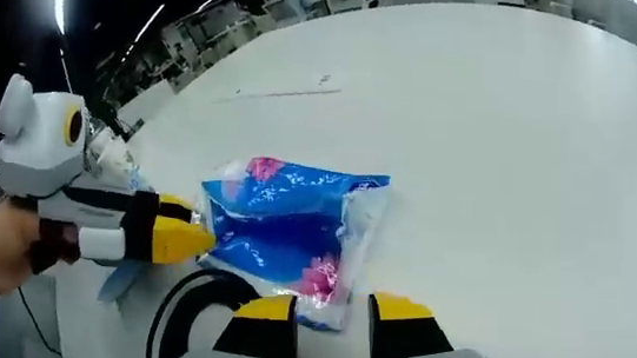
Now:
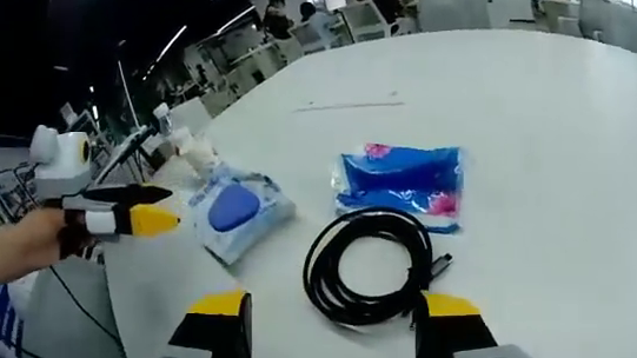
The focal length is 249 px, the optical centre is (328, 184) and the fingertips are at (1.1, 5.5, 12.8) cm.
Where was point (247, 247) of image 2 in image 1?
[125, 287]
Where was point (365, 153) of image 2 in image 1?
[247, 174]
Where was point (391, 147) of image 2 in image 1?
[284, 165]
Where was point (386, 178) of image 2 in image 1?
[248, 224]
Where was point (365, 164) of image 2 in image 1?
[232, 197]
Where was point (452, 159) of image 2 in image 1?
[338, 212]
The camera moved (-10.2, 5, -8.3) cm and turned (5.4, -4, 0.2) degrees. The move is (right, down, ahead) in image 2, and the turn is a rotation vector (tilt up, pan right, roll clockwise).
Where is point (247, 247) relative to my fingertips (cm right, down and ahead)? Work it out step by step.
In image 1: (125, 287)
Lens distortion: too large to triangulate
Depth ≈ 27.5 cm
Right of the camera ≈ -9.5 cm
Down from the camera ≈ 7.4 cm
From the fingertips = (right, down, depth) − fingertips = (-9.5, 7.4, 27.5) − (1.1, 5.5, 12.8) = (-10.6, 1.9, 14.7) cm
Between the fingers? no
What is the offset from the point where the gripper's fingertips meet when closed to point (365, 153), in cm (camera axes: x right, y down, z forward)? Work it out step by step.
In image 1: (247, 174)
Lens distortion: small
Corrected for the turn = (247, 174) rotated by (-5.4, 4, -0.2) degrees = (266, 198)
Shift in x = 266 − 365 = -99 px
Pixels from centre = 266 − 328 = -62 px
Depth = (focal length × move right − pixels from centre × move ahead) / shift = (249 × (-10.2) − (-62) × (-8.3)) / (-99) = (-2539.8 − 514.6) / (-99) = -3054.4 / (-99) = 30.9 cm
Right of the camera = (x − centre x) × depth / focal length = (365 − 328) × 30.9 / 249 = 4.6 cm
Down from the camera = (y − centre y) × depth / focal length = (153 − 184) × 30.9 / 249 = -3.8 cm
From the fingertips = (right, down, depth) − fingertips = (4.6, -3.8, 30.9) − (1.1, 5.5, 12.8) = (3.5, -9.3, 18.1) cm
Between the fingers? no
